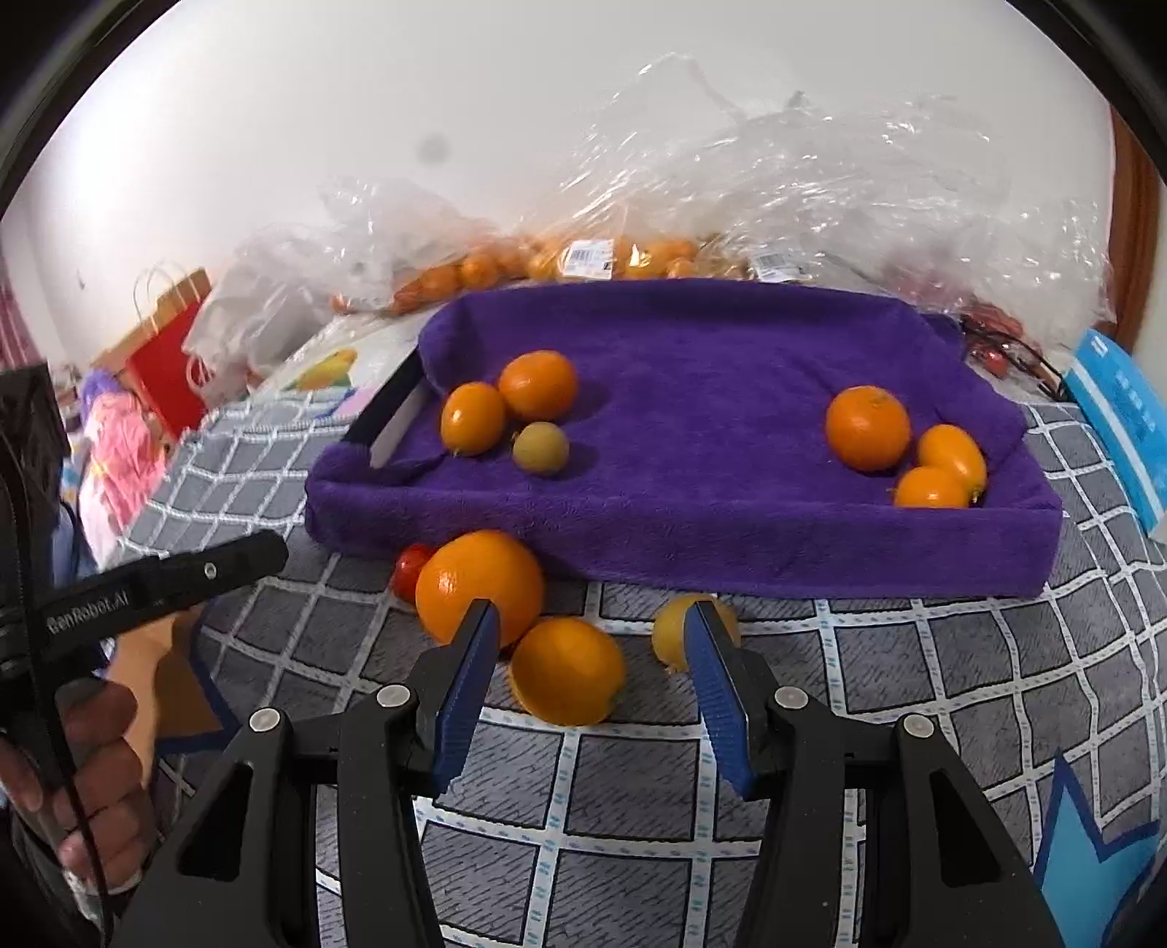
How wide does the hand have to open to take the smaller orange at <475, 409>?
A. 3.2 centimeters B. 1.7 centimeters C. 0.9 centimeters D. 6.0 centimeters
A. 3.2 centimeters
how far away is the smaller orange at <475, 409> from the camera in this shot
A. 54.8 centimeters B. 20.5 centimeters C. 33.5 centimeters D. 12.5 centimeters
B. 20.5 centimeters
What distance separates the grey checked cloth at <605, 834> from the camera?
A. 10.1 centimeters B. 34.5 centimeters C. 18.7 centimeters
A. 10.1 centimeters
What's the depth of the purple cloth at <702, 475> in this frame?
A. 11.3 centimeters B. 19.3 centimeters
B. 19.3 centimeters
